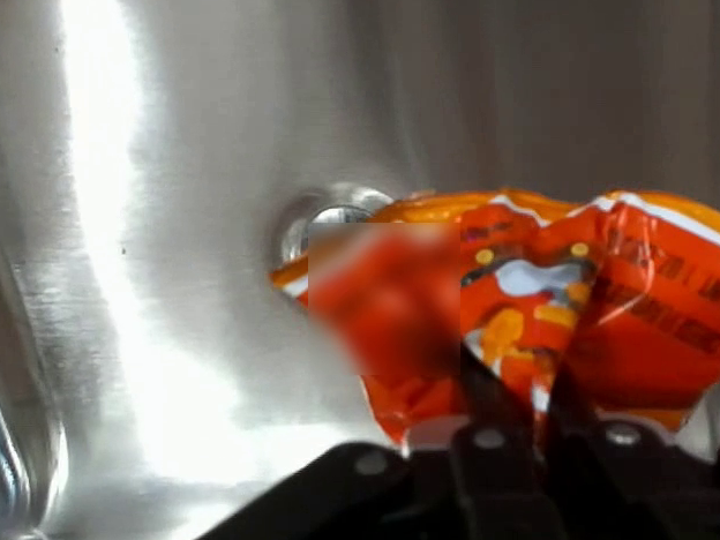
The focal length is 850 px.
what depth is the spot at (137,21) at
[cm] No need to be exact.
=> 34cm
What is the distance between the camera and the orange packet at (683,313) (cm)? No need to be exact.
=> 15cm
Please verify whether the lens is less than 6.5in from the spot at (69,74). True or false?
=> False
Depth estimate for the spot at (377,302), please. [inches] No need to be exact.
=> 6in
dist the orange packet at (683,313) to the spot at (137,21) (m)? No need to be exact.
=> 0.27m
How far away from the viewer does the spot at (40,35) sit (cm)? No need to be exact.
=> 35cm
